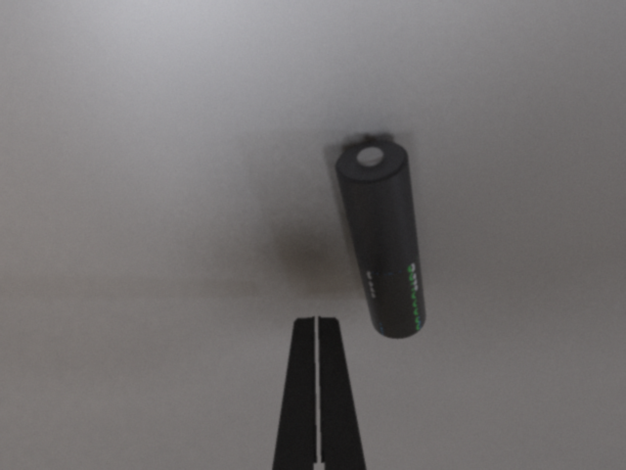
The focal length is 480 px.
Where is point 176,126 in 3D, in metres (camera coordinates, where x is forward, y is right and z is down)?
(0.095, -0.027, -0.021)

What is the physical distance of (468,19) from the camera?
3.28 inches

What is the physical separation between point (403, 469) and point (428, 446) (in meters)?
0.022

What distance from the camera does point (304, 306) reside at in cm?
13.3

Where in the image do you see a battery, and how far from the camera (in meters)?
(383, 234), 0.097 meters

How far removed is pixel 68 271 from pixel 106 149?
0.040 metres

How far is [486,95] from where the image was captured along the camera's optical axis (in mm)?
93

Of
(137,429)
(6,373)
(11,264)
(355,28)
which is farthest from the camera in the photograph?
(137,429)

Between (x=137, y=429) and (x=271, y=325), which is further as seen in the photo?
(x=137, y=429)

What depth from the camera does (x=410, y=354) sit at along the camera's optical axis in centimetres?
15.1

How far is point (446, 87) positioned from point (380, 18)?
0.019m

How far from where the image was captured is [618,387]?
0.168m

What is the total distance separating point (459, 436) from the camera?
0.189 m

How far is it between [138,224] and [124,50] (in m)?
0.041

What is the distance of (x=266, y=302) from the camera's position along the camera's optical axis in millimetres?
131

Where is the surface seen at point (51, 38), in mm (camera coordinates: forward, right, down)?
(83, -45, -34)

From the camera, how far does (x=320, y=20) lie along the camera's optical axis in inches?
3.25

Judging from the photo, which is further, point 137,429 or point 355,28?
point 137,429
